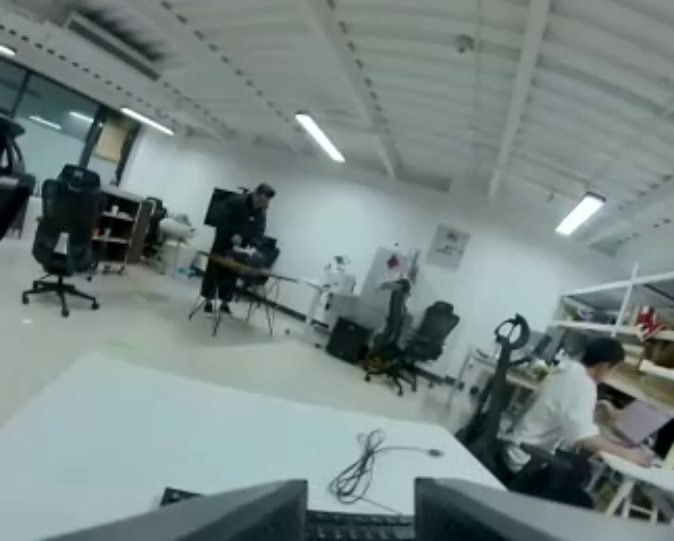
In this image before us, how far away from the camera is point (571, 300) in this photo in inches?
141.48

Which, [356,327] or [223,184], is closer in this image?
[356,327]

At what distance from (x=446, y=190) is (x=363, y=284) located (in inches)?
72.67

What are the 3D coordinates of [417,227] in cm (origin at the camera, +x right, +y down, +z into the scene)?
(114.8, -63.5, 451.6)

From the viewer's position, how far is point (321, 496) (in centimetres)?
35.3

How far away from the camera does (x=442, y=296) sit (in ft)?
13.71

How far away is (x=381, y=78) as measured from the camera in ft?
9.45

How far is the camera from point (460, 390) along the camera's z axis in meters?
3.65

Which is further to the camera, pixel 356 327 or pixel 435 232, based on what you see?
pixel 435 232

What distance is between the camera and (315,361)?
3.25 m

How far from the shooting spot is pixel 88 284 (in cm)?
294.3

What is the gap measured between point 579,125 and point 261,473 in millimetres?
3173

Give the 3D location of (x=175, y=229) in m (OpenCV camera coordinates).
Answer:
(-2.553, -0.698, 4.835)

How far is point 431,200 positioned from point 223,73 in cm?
321.8

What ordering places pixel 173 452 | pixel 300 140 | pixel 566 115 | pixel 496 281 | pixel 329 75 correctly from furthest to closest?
1. pixel 300 140
2. pixel 496 281
3. pixel 329 75
4. pixel 566 115
5. pixel 173 452

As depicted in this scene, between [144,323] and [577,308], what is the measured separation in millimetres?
4987

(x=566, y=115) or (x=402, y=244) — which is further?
(x=402, y=244)

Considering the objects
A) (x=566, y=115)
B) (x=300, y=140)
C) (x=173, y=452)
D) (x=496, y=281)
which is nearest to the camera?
(x=173, y=452)

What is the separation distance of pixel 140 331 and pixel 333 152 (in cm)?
320.1

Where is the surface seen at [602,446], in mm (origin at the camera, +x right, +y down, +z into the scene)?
(1017, 635, 844)

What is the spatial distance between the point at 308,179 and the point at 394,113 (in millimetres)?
2120

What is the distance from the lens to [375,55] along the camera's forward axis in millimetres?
2577

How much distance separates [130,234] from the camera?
148.15 inches
